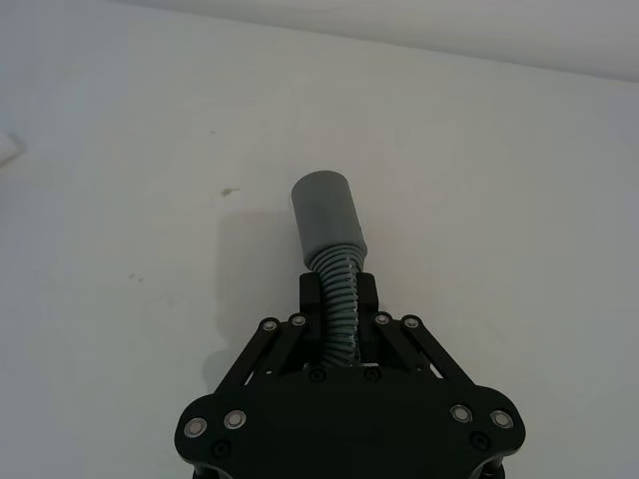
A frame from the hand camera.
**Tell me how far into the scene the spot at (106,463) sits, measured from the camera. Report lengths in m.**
Roughly 0.13 m.

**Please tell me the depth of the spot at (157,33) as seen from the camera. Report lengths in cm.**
Roughly 28 cm.

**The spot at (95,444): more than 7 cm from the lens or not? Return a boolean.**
True

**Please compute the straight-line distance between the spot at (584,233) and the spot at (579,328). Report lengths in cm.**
Roughly 5 cm.

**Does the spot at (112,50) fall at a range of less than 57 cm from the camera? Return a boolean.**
True

